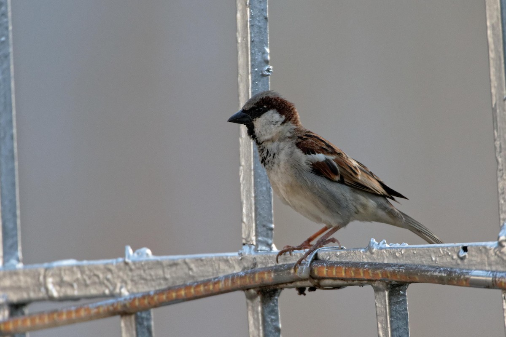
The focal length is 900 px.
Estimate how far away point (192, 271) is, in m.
0.395
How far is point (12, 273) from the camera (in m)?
0.428
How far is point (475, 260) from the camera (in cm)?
32.1
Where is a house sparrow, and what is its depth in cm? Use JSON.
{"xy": [317, 174], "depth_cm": 52.2}
